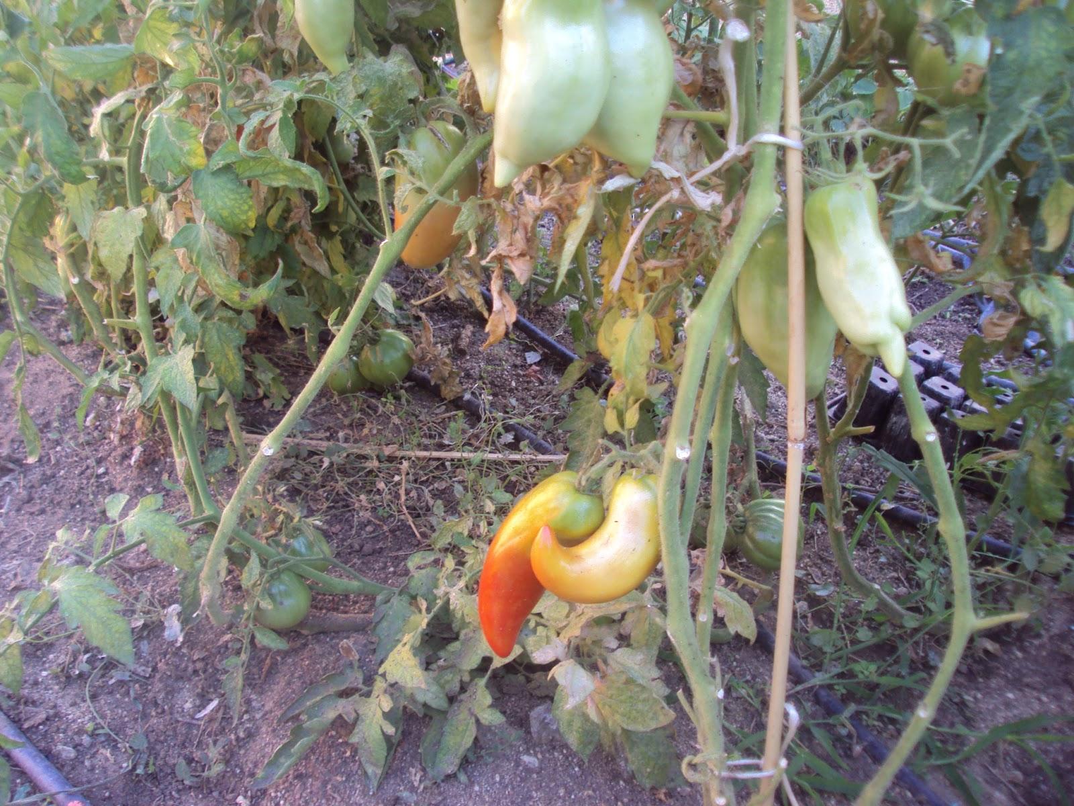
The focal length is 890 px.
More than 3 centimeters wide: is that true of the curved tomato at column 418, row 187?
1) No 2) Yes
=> 2
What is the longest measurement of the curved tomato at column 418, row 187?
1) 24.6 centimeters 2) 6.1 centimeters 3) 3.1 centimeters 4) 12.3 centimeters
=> 4
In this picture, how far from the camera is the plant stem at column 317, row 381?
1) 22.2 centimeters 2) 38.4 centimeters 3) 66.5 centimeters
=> 3
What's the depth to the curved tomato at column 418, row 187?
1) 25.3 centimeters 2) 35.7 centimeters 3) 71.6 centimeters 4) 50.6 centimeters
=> 3
